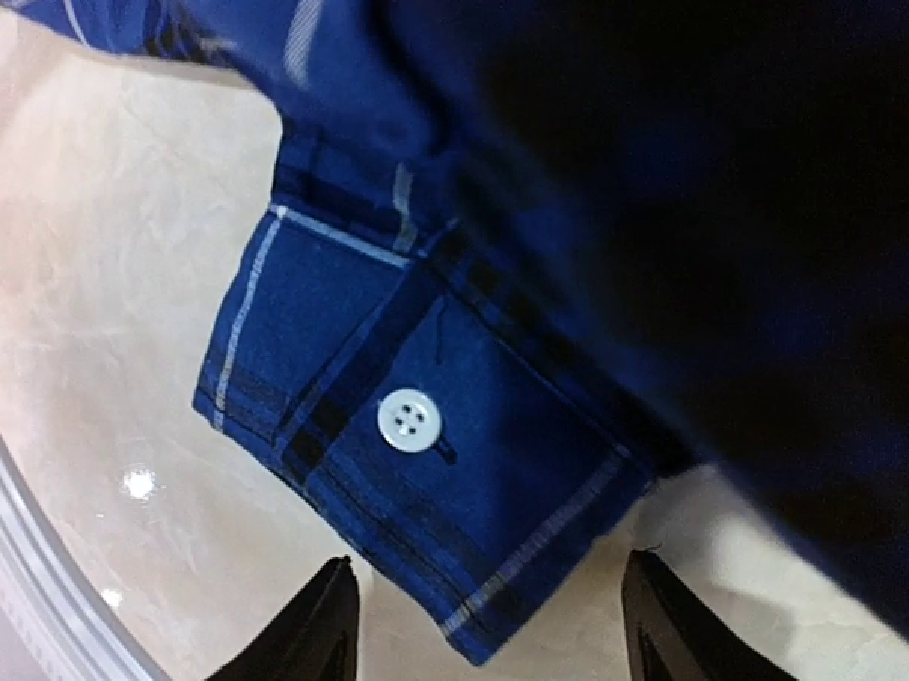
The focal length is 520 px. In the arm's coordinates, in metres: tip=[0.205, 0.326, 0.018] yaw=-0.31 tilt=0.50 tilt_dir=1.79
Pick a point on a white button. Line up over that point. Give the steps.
White button: pixel (410, 419)
Going straight down, the gripper lands at: (490, 584)
Gap right in the image ≈ -0.015 m
Gap up in the image ≈ 0.034 m
Image right, in the arm's axes = (cos(yaw), sin(yaw)) = (cos(-0.31), sin(-0.31)) = (0.952, -0.305)
Image up, in the arm's axes = (-sin(yaw), cos(yaw)) = (0.305, 0.952)
Move = gap right × image right + gap up × image up = -0.015 × (0.952, -0.305) + 0.034 × (0.305, 0.952) = (-0.004, 0.037) m
Goal = tip + move = (0.205, 0.326) + (-0.004, 0.037) = (0.201, 0.363) m
Distance to move = √((-0.004)² + 0.037²) = 0.037 m
Lined up before moving (within 0.02 m)? 0.037 ≥ 0.02, so no
